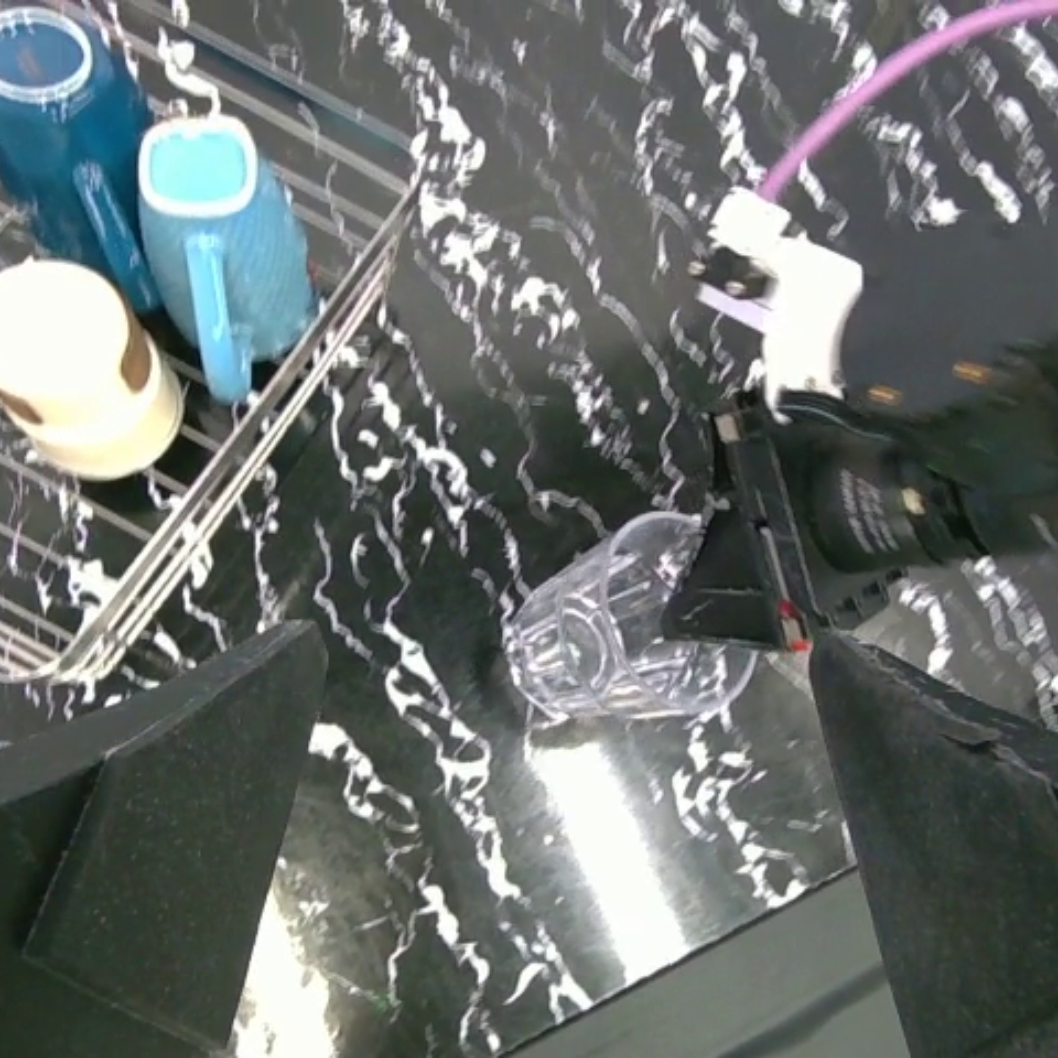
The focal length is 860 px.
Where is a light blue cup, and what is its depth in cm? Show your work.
Position in the image: (225, 241)
Endpoints: (158, 284), (291, 214)
Size in pixels = √((291 - 158)² + (284 - 214)²) = 150 px
Actual size ≈ 7.3 cm
Distance from the camera = focal length × actual size / size in pixels = 860 × 7.3 / 150 = 41.9 cm
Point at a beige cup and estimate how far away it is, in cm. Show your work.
Position in the image: (54, 340)
Endpoints: (11, 417), (134, 321)
Size in pixels = √((134 - 11)² + (417 - 321)²) = 156 px
Actual size ≈ 7.1 cm
Distance from the camera = focal length × actual size / size in pixels = 860 × 7.1 / 156 = 39.1 cm
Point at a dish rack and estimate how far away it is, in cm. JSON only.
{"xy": [18, 571], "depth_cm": 44.1}
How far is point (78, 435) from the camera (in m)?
0.396
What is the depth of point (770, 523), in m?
0.315
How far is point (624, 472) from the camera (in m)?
0.513
